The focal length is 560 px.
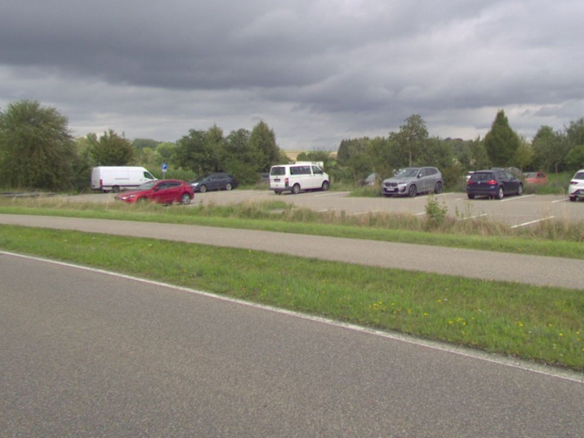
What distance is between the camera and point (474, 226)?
15288 mm

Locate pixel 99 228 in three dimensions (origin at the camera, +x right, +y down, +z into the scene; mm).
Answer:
(-6423, 268, 19665)

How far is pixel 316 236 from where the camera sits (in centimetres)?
1488

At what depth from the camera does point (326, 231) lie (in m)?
15.6

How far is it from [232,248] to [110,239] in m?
4.71

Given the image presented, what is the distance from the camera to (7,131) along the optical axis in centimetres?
5059

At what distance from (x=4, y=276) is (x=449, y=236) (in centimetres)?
956

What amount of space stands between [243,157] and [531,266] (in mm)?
42499

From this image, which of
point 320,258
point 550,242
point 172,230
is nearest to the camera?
point 320,258

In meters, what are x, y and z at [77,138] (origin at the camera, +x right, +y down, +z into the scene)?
(-19.46, -7.29, 53.06)

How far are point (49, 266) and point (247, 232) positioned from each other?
6.92 metres

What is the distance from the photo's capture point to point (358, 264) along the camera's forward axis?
413 inches

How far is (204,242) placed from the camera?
1472cm

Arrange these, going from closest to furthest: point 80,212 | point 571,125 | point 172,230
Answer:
point 172,230
point 80,212
point 571,125

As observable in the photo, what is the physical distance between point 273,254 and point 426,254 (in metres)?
3.25

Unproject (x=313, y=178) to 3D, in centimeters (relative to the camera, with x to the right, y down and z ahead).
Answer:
(158, -273, 3887)

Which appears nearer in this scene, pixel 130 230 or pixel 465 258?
pixel 465 258

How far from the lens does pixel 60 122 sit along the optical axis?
2051 inches

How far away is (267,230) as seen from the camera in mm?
16692

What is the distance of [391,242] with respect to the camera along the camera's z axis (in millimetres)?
13364

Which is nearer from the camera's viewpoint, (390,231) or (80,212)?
(390,231)

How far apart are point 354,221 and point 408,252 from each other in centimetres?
659

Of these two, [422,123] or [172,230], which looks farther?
[422,123]
